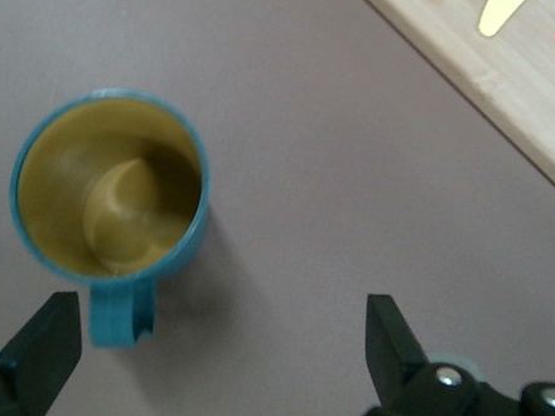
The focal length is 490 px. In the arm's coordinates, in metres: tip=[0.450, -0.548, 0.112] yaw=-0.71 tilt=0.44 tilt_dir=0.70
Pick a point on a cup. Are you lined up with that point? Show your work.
Cup: at (111, 179)
Going straight down, the gripper lands at: (222, 318)
Error right in the picture ≈ -0.068 m
Error up in the picture ≈ 0.082 m
Picture right, in the arm's axes = (cos(yaw), sin(yaw)) = (cos(-0.71), sin(-0.71)) = (0.758, -0.652)
Picture up, in the arm's axes = (-sin(yaw), cos(yaw)) = (0.652, 0.758)
Move = error right · picture right + error up · picture up = -0.068 · (0.758, -0.652) + 0.082 · (0.652, 0.758) = (0.002, 0.106) m
Goal = tip + move = (0.450, -0.548) + (0.002, 0.106) = (0.452, -0.442) m
Length of the move = √(0.002² + 0.106²) = 0.106 m
Lined up (within 0.02 m)? 0.106 ≥ 0.02, so no
